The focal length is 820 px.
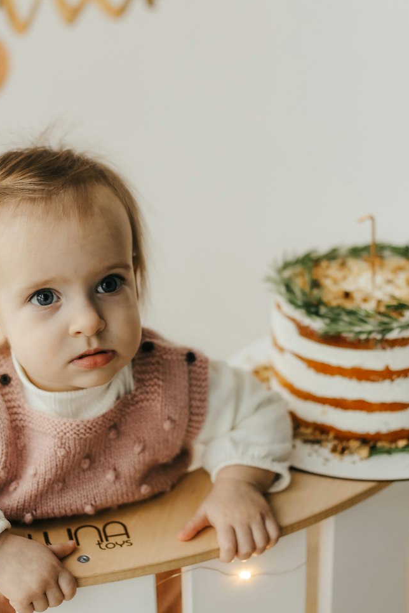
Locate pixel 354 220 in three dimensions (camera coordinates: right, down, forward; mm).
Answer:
(353, -203, 1927)

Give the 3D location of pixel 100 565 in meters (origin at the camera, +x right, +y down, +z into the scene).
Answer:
(-0.10, 0.25, 0.81)

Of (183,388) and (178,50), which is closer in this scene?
(183,388)

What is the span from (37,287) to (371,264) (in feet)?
1.75

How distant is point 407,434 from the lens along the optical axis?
102cm

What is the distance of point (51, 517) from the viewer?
899 mm

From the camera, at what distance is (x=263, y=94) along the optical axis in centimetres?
169

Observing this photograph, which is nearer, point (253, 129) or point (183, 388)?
point (183, 388)

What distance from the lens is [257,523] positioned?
33.7 inches

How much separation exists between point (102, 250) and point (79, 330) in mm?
80

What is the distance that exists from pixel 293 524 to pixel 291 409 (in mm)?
223

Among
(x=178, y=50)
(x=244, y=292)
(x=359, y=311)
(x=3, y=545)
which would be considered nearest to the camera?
(x=3, y=545)

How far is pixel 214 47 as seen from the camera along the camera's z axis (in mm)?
1611

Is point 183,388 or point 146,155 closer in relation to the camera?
point 183,388

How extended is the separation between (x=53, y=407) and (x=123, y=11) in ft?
3.02

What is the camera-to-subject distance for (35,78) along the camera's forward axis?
1.49m

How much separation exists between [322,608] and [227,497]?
22 cm

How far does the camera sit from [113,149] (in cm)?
159

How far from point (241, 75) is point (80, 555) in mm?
1117

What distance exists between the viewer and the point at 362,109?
182cm

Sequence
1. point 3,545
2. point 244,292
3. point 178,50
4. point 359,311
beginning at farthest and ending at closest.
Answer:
1. point 244,292
2. point 178,50
3. point 359,311
4. point 3,545

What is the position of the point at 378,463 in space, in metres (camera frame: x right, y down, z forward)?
(0.21, 0.18, 0.99)

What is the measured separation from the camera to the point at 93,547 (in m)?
0.84
